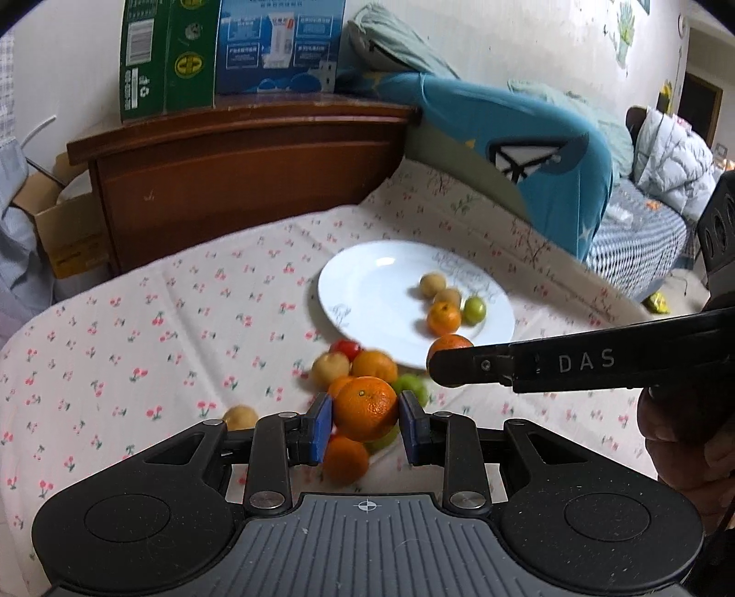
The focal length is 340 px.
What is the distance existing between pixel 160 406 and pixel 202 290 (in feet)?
0.465

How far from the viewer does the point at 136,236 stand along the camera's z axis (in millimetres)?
360

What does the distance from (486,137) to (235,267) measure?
34.9 centimetres

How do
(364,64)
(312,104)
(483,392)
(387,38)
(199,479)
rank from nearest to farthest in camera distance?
1. (199,479)
2. (483,392)
3. (312,104)
4. (387,38)
5. (364,64)

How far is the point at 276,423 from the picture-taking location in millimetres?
96

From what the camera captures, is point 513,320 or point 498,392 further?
point 513,320

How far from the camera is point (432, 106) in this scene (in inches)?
16.93

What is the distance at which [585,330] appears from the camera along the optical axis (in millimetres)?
354

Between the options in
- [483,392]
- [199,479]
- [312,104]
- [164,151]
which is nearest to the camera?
[199,479]

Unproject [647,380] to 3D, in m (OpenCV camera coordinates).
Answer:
(0.086, 0.019, 0.078)

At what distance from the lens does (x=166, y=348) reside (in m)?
0.261

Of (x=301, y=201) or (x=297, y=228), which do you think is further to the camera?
(x=301, y=201)

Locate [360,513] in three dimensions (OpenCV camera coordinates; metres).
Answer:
(-0.001, 0.037, 0.058)

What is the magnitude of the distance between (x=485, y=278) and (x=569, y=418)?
0.632 feet

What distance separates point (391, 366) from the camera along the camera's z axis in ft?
0.833

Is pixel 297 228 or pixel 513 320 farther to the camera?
pixel 297 228

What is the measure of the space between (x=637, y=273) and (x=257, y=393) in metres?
0.884

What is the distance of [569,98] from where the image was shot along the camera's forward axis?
3.037 feet

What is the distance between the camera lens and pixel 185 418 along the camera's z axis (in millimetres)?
217

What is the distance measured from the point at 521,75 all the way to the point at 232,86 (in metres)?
1.029

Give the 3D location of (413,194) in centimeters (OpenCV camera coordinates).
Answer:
(6.7, -18.1, 47.9)

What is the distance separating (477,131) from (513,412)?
1.147 ft

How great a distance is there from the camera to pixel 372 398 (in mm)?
142
